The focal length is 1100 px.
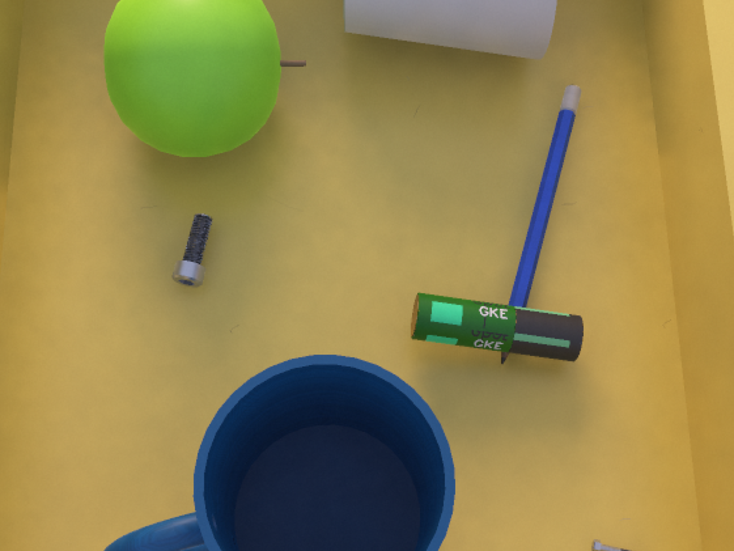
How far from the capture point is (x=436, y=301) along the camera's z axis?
16.61 inches

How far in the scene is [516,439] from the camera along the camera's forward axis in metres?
0.433

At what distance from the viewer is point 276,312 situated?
44.7 cm

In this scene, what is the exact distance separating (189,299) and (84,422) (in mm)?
63

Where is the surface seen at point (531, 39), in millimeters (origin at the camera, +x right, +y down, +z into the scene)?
(66, -94, 440)

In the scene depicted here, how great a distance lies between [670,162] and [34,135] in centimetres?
26.7

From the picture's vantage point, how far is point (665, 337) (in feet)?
1.468

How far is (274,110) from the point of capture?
474mm

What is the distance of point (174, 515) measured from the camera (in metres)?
0.421

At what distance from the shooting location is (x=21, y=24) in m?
0.483

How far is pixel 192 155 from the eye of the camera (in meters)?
0.436

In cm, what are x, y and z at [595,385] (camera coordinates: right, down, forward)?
(9.2, 4.4, 44.1)

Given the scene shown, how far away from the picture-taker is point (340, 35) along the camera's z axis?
486 mm

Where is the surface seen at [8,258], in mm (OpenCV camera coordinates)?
(-146, -7, 451)

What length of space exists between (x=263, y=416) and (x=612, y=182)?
190 mm
